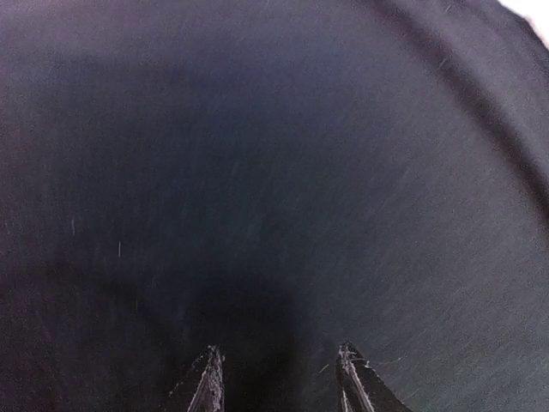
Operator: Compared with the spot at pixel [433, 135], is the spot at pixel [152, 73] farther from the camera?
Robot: No
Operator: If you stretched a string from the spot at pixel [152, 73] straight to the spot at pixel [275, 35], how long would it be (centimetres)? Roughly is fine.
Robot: About 7 cm
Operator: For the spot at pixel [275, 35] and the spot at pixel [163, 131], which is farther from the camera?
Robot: The spot at pixel [275, 35]
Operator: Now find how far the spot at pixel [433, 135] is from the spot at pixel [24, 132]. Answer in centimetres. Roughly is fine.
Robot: About 21 cm
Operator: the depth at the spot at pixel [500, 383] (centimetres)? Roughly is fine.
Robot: About 12 cm
